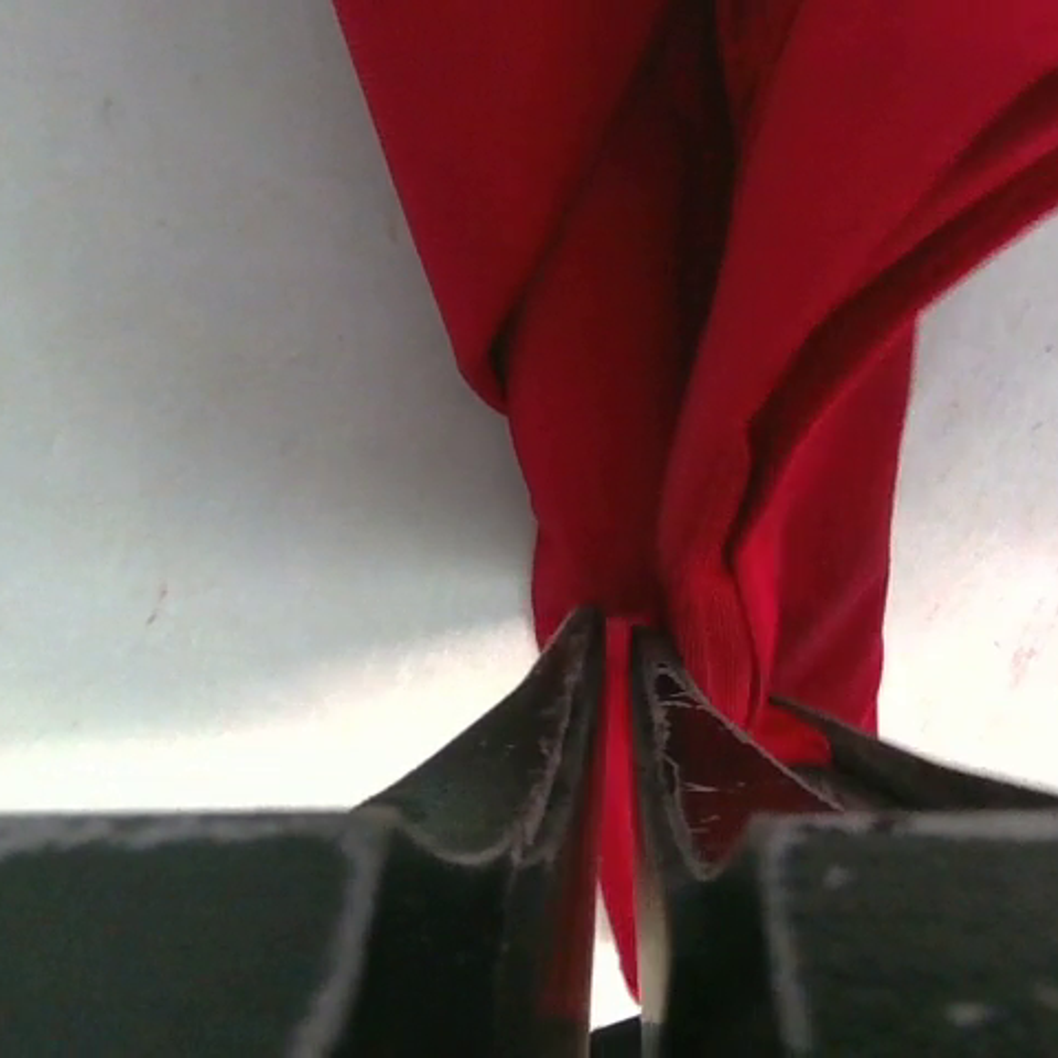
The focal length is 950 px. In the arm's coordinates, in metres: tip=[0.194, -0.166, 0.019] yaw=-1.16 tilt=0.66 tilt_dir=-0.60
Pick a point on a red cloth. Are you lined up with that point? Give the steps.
Red cloth: pixel (708, 181)
Where the gripper would land if it went straight down: (568, 605)
Offset right in the picture ≈ 0.019 m
Offset up in the picture ≈ 0.067 m
Picture right, in the arm's axes = (cos(yaw), sin(yaw)) = (cos(-1.16), sin(-1.16)) = (0.399, -0.917)
Picture up, in the arm's axes = (-sin(yaw), cos(yaw)) = (0.917, 0.399)
Move = offset right * picture right + offset up * picture up = 0.019 * (0.399, -0.917) + 0.067 * (0.917, 0.399) = (0.069, 0.009) m
Goal = tip + move = (0.194, -0.166) + (0.069, 0.009) = (0.263, -0.157) m
Distance to move = sqrt(0.069^2 + 0.009^2) = 0.070 m
Lined up (within 0.02 m)? 0.070 >= 0.02, so no
